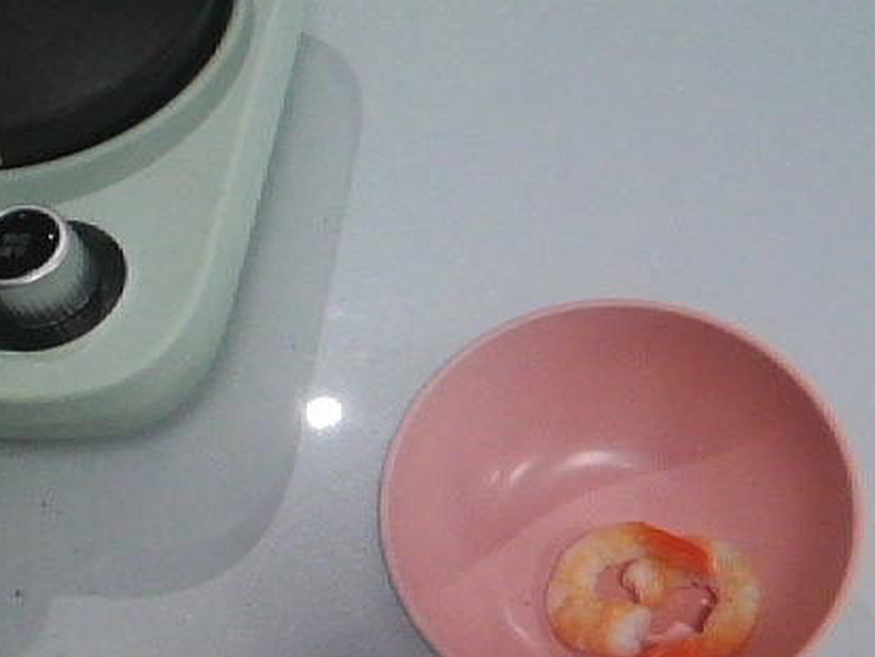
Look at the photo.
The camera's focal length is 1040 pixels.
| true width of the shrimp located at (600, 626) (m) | 0.033 |
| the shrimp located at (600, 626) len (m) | 0.046 |
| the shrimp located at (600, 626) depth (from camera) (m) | 0.321 |
